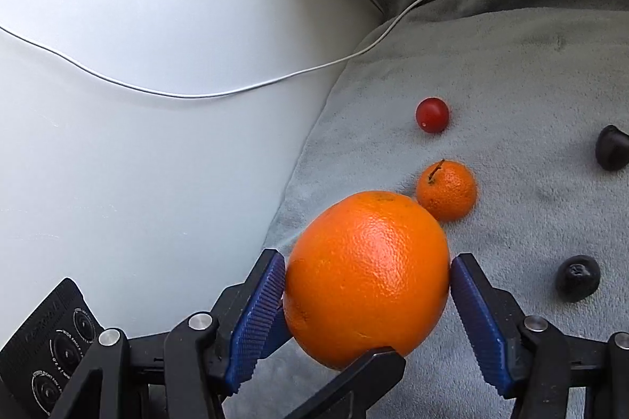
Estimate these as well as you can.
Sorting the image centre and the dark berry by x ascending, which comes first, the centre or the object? the centre
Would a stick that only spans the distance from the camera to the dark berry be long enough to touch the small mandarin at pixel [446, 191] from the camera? no
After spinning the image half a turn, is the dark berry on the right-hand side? no
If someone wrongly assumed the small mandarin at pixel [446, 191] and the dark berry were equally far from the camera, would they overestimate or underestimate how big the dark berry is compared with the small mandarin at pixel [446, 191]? overestimate
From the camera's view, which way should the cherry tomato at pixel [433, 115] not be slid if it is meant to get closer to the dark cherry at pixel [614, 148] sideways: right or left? left
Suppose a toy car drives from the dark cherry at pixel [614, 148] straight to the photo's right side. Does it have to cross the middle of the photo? no
